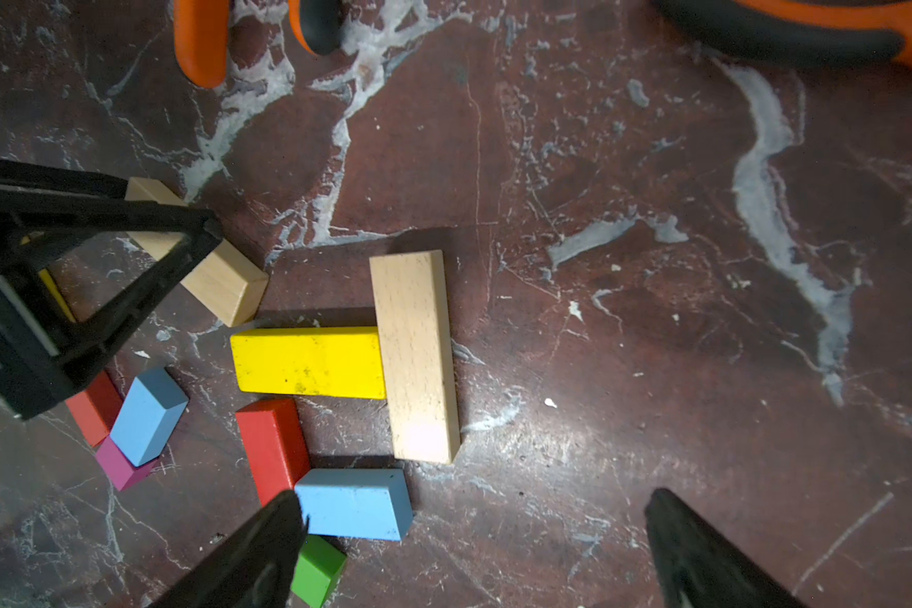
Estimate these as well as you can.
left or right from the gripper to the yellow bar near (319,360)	left
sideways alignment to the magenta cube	23.9 centimetres to the left
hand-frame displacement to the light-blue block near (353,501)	6.2 centimetres to the left; 7.7 centimetres down; 5.6 centimetres forward
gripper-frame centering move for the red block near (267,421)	11.2 centimetres to the left; 4.8 centimetres down
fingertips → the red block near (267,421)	14.5 centimetres
